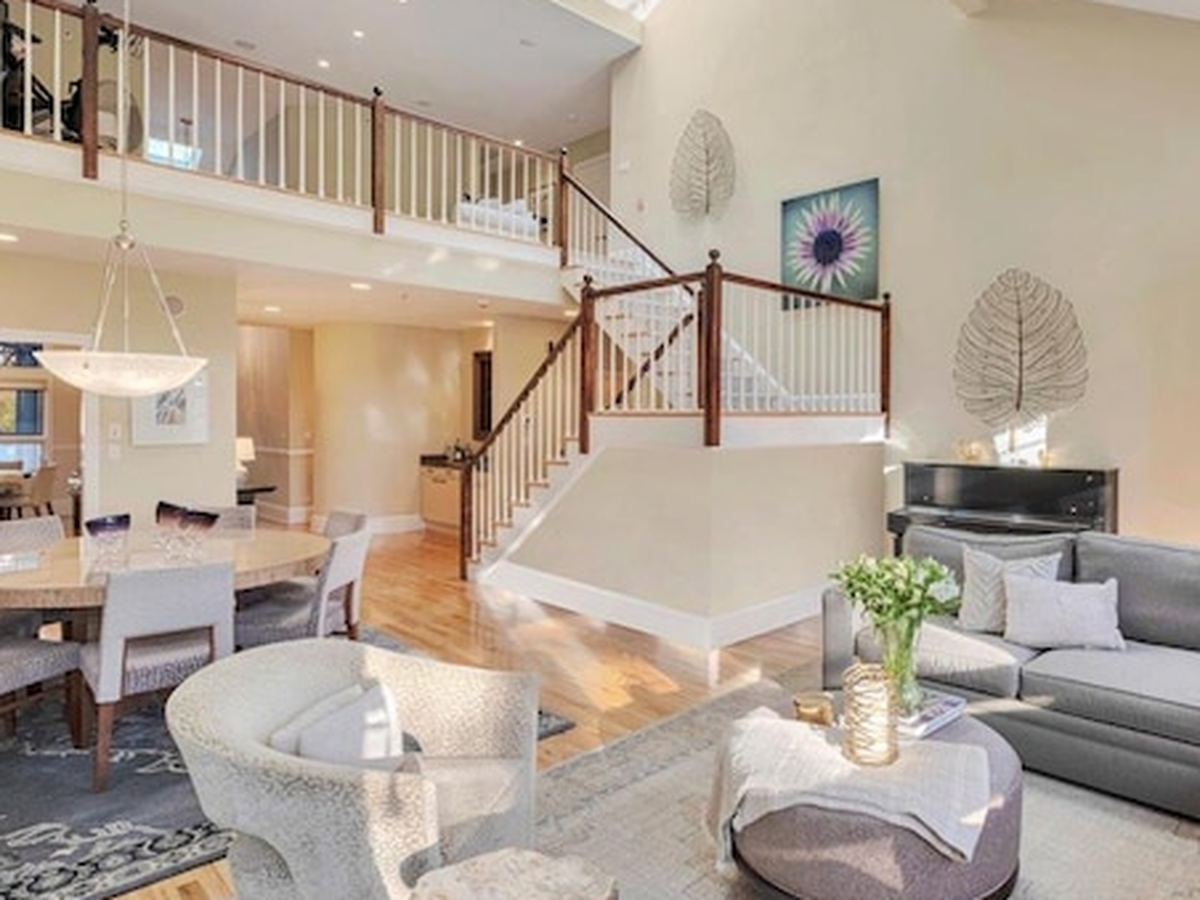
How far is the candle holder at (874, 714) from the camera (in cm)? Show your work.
Opposite edges: (870, 662), (870, 766)
Real size ≈ 31.0 cm
Size in pixels = 766 - 662 = 104 px
Focal length ≈ 800 px
Distance = focal length * real size / size in pixels = 800 * 31.0 / 104 = 238.5 cm
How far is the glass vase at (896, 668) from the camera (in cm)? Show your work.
Opposite edges: (897, 619), (914, 717)
Real size ≈ 32.1 cm
Size in pixels = sqrt((914 - 897)^2 + (717 - 619)^2) = 99 px
Distance = focal length * real size / size in pixels = 800 * 32.1 / 99 = 259.4 cm
